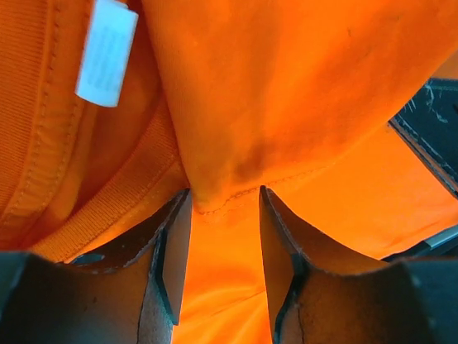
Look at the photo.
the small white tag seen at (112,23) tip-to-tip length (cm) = 2.8
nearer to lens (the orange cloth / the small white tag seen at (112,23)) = small white tag
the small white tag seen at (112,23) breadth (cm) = 1.1
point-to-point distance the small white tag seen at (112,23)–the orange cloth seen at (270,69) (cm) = 6.7
